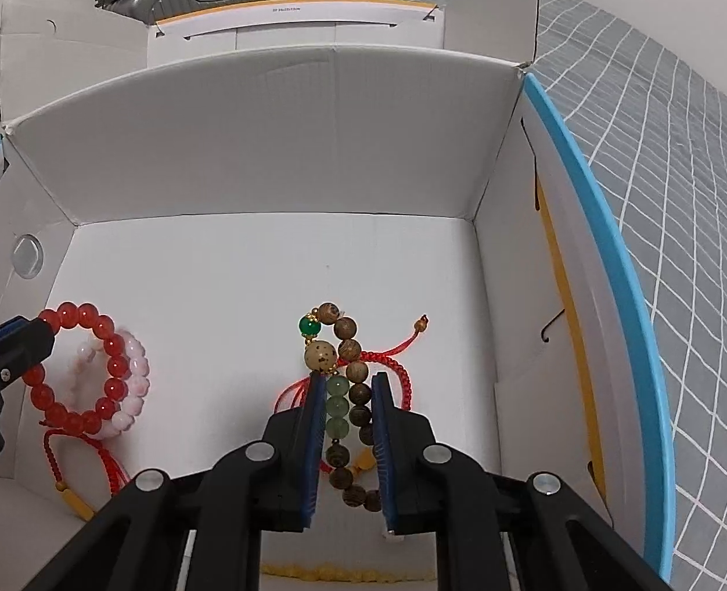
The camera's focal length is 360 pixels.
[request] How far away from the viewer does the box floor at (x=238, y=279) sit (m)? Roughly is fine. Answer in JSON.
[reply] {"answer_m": 0.21}
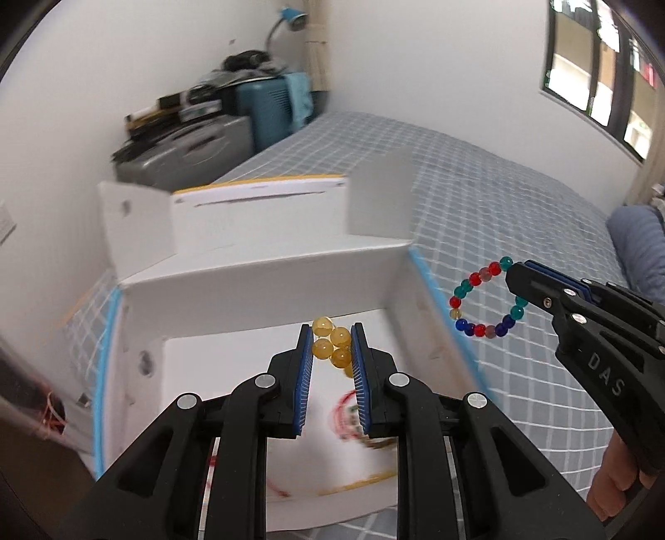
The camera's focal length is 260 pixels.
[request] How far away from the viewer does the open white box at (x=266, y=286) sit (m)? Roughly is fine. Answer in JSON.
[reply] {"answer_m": 0.27}
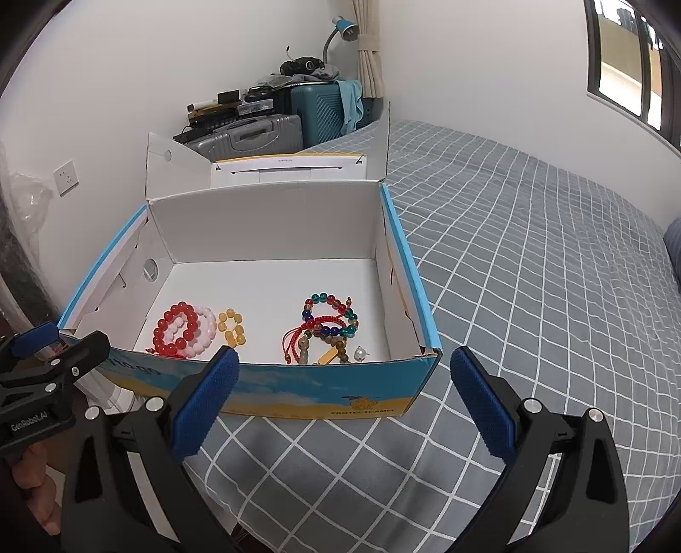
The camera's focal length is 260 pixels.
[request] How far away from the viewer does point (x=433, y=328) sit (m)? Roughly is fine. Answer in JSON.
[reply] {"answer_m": 0.15}
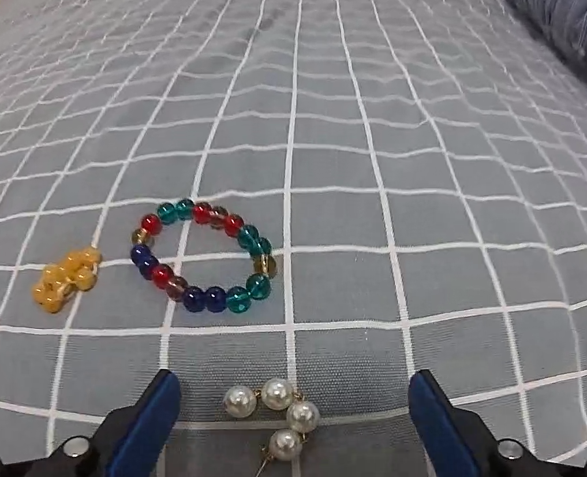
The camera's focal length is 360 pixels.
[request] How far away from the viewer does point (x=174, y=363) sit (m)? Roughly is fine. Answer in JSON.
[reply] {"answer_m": 0.13}
